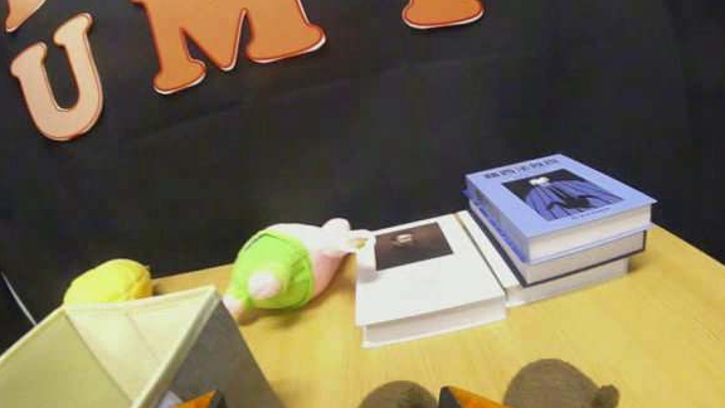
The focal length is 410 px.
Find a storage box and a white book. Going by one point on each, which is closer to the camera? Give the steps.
Storage box: at (110, 362), depth ≈ 35.2 cm
White book: at (428, 292), depth ≈ 43.3 cm
Comparison: 35.2 < 43.3
Answer: storage box
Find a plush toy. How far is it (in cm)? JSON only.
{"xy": [288, 261], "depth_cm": 48.0}
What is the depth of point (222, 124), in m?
0.765
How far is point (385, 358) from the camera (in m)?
0.401
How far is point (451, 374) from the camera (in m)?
0.350
